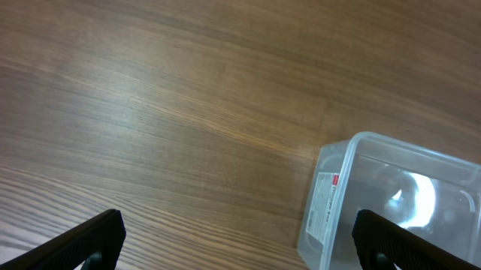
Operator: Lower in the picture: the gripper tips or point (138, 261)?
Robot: Point (138, 261) is lower in the picture.
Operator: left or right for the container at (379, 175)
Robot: That's right.
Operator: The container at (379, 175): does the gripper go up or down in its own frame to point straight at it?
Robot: You'd move down.
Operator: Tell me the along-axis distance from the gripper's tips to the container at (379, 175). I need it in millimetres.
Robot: 235 millimetres ahead.
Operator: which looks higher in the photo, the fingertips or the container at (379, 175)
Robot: The container at (379, 175) is higher in the photo.
